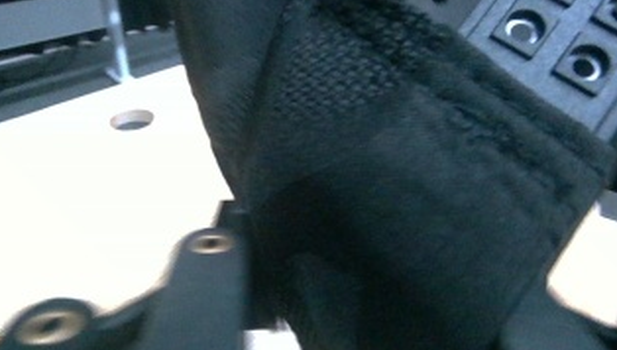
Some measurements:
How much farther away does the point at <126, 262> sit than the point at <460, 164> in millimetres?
240 mm
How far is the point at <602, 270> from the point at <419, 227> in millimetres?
351 mm
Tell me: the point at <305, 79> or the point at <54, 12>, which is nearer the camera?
the point at <305, 79>
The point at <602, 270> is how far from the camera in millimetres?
340 mm
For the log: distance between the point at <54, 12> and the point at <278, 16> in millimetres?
1803 mm
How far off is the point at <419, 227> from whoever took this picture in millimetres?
64 mm
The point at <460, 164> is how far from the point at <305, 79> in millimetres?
27 mm
